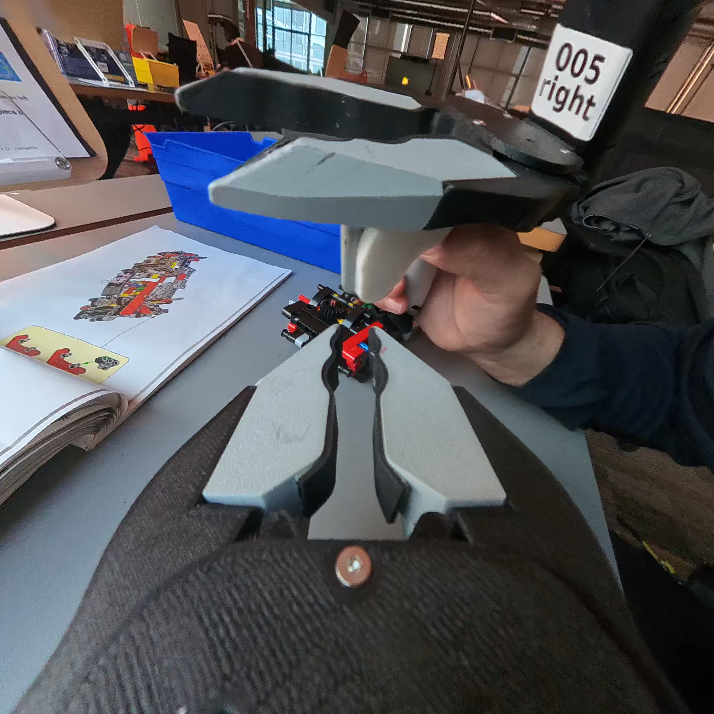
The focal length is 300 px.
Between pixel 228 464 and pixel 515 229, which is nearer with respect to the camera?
pixel 228 464

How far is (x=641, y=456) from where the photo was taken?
118.5cm

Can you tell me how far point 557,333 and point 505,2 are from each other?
7636mm

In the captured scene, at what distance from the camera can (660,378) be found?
22.5 cm

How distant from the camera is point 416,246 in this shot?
0.402ft

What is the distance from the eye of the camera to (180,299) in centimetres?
29.0

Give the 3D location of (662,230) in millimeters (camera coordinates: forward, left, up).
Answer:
(813, -829, 345)

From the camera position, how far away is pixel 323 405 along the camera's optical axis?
0.087m

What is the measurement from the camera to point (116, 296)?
275 millimetres

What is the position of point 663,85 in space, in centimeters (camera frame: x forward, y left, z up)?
(449.3, -460.4, 407.4)

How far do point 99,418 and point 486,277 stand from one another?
0.223 meters

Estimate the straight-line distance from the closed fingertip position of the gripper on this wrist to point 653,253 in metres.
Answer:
1.065

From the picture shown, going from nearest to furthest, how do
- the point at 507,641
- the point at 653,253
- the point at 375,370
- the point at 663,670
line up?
the point at 507,641
the point at 375,370
the point at 663,670
the point at 653,253

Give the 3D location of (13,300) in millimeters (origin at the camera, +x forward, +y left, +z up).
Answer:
(246, 283, 46)

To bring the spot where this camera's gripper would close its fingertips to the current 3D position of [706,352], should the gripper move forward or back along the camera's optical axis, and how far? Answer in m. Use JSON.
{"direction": "forward", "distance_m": 0.061}

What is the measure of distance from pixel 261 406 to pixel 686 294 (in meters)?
1.117

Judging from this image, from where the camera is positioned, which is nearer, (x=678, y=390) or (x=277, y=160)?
(x=277, y=160)

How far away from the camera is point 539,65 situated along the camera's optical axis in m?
4.961

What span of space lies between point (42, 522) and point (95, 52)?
2.126 metres

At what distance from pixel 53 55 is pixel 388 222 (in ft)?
7.106

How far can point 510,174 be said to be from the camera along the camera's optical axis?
106mm

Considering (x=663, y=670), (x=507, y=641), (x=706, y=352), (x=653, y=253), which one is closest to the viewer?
(x=507, y=641)

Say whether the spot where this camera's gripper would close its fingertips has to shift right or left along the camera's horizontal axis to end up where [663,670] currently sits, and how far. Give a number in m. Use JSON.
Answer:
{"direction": "right", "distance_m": 0.164}

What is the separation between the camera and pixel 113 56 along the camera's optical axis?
1352mm

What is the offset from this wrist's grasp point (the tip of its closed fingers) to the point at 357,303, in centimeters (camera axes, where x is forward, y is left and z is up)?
(9.8, 0.0, 3.0)

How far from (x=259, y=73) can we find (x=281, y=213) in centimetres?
7.0

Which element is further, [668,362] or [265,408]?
[668,362]
